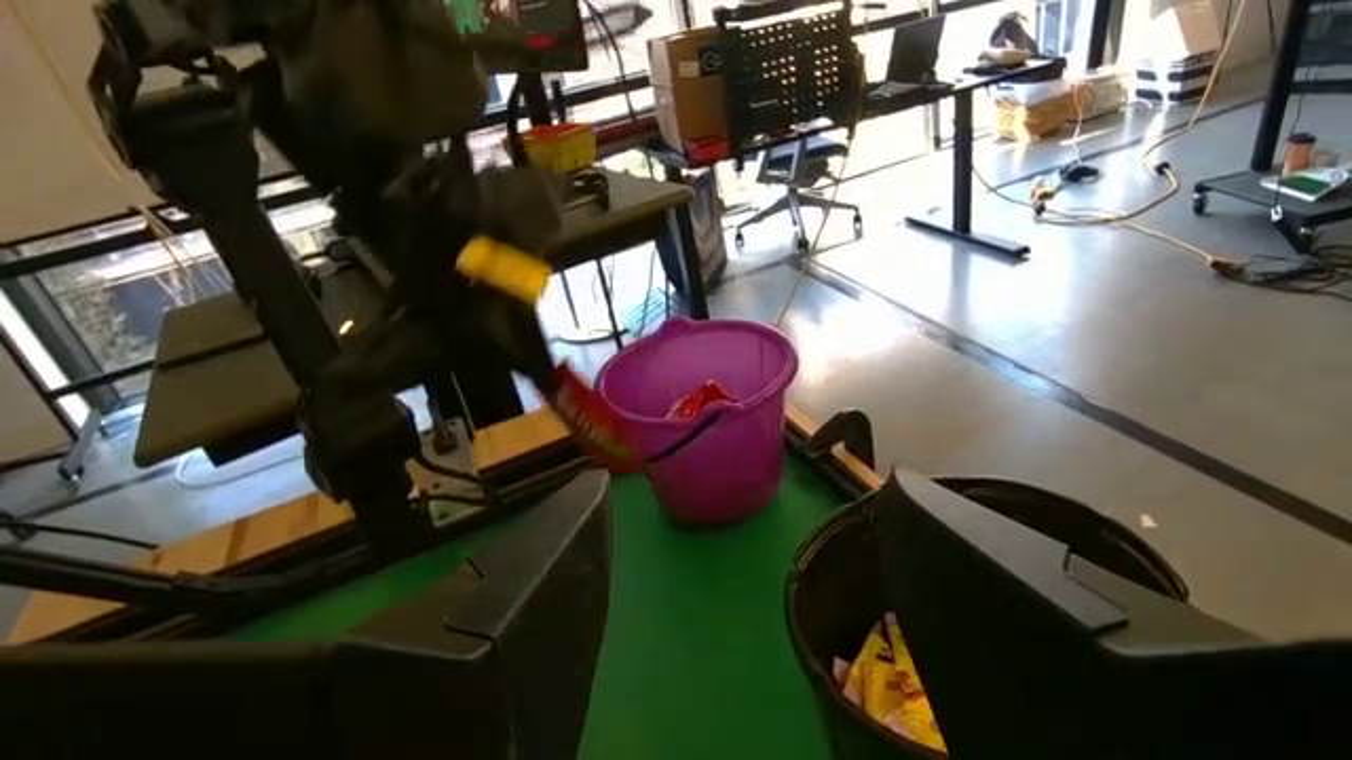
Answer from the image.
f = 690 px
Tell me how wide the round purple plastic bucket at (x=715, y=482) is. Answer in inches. Roughly 5.3 inches
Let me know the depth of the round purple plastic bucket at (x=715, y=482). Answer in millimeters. Roughly 543 millimeters
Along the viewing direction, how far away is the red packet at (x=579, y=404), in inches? Roughly 17.9 inches
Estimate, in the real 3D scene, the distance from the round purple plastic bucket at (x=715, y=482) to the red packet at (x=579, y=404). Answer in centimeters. Roughly 14.3 centimeters
